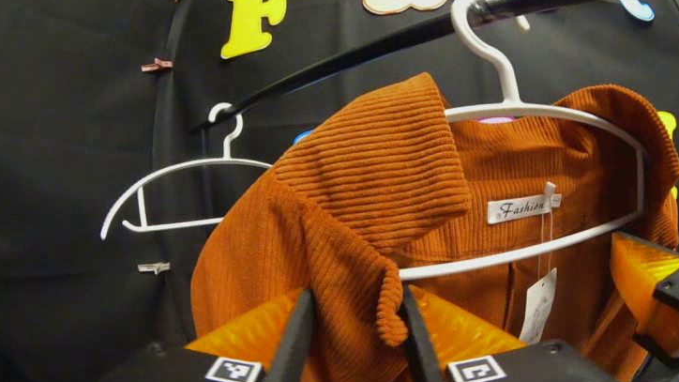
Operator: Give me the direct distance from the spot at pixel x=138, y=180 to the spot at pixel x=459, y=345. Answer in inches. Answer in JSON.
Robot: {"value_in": 37.7}
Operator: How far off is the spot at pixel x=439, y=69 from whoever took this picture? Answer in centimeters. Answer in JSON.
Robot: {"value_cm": 62.5}
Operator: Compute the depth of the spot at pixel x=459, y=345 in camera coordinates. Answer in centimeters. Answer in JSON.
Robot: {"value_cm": 8.2}
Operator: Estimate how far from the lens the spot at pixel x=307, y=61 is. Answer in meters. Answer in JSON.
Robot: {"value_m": 0.718}
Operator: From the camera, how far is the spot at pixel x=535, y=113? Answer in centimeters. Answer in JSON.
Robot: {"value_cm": 13.4}
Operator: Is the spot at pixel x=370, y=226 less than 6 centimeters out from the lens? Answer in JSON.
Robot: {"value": false}
